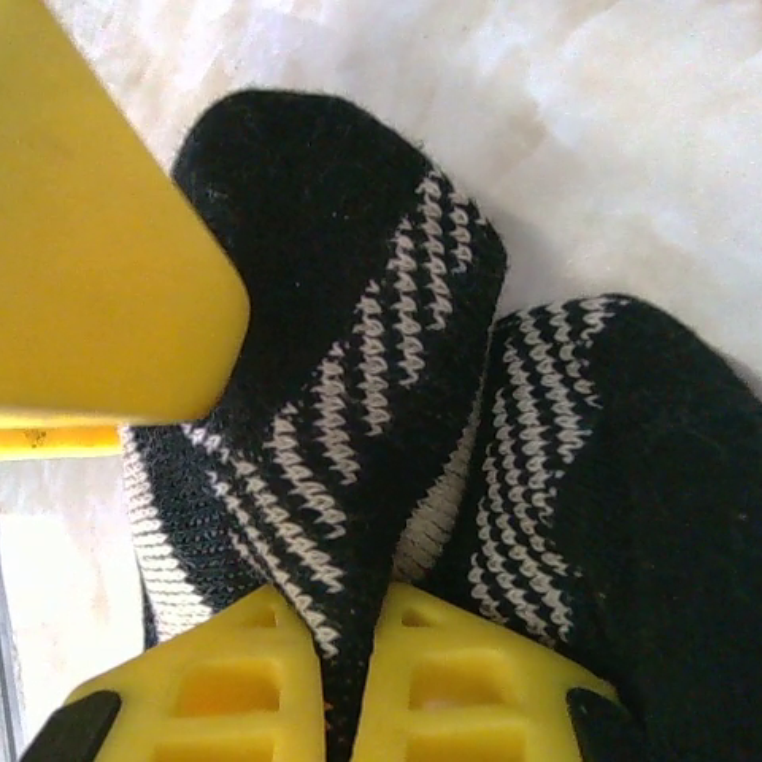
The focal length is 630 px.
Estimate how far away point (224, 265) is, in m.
0.064
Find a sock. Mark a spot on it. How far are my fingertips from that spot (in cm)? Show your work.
Where the fingertips would meet: at (328, 623), depth: about 9.3 cm
Sock: at (696, 583), depth: about 6.2 cm
Ahead = object depth - fingertip depth = 6.2 - 9.3 = -3.1 cm
Right of the fingertips: about 3.6 cm
Down from the fingertips: about -1.6 cm
Total distance = sqrt(ahead^2 + right^2 + down^2) = sqrt((-3.1)^2 + 3.6^2 + (-1.6)^2) = 5.0 cm
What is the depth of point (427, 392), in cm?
8.5
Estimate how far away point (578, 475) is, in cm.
7.7
